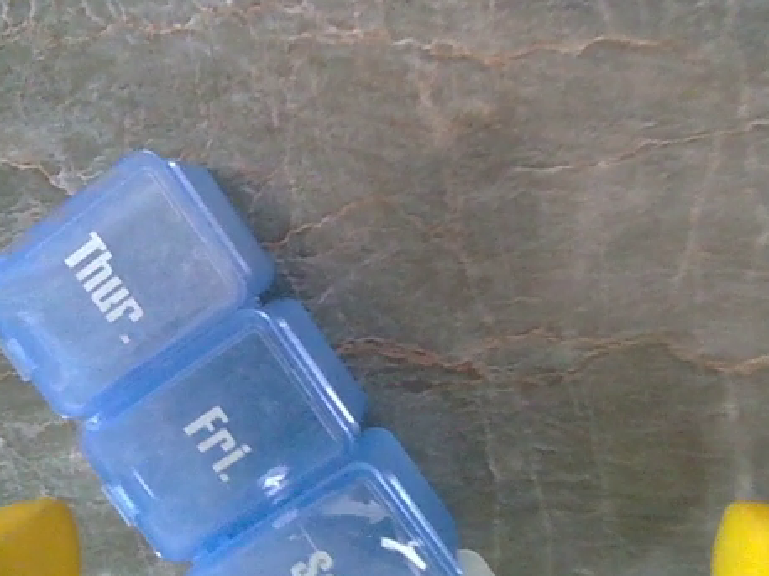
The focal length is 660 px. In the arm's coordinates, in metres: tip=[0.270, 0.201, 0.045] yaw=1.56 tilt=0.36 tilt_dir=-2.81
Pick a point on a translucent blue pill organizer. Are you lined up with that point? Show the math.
Translucent blue pill organizer: at (259, 410)
Where the gripper would land: (404, 506)
Error right in the image ~ -0.023 m
Error up in the image ~ 0.015 m
Image right, in the arm's axes = (cos(yaw), sin(yaw)) = (cos(1.56), sin(1.56)) = (0.011, 1.000)
Image up, in the arm's axes = (-sin(yaw), cos(yaw)) = (-1.000, 0.011)
Move = error right * image right + error up * image up = -0.023 * (0.011, 1.000) + 0.015 * (-1.000, 0.011) = (-0.015, -0.023) m
New position = tip + move = (0.270, 0.201) + (-0.015, -0.023) = (0.255, 0.178) m
Length of the move = sqrt((-0.015)**2 + (-0.023)**2) = 0.027 m
Lined up (within 0.02 m)? 0.027 >= 0.02, so no
